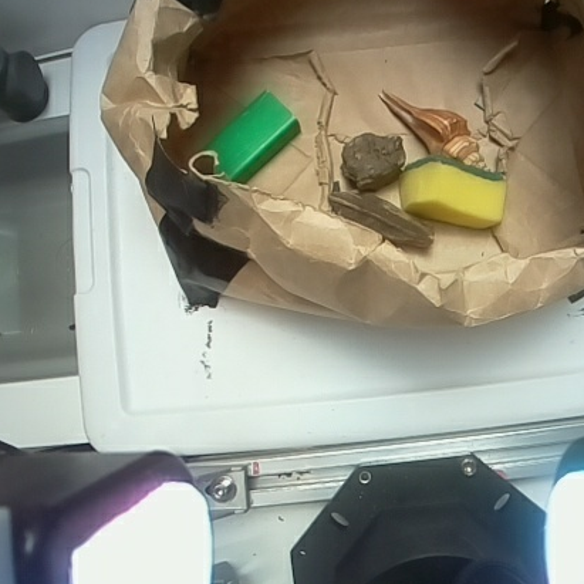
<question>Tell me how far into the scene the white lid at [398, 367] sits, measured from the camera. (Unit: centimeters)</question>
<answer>28.8 cm</answer>
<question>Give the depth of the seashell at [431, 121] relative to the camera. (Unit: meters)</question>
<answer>0.274 m</answer>
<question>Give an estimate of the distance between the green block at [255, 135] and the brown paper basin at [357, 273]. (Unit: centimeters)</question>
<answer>15.1 cm</answer>
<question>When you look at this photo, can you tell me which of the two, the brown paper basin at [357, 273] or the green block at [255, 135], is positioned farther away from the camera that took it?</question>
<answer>the green block</answer>
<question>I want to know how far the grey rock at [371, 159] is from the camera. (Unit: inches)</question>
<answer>10.8 in</answer>
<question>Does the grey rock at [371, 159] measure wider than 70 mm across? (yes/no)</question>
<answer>no</answer>
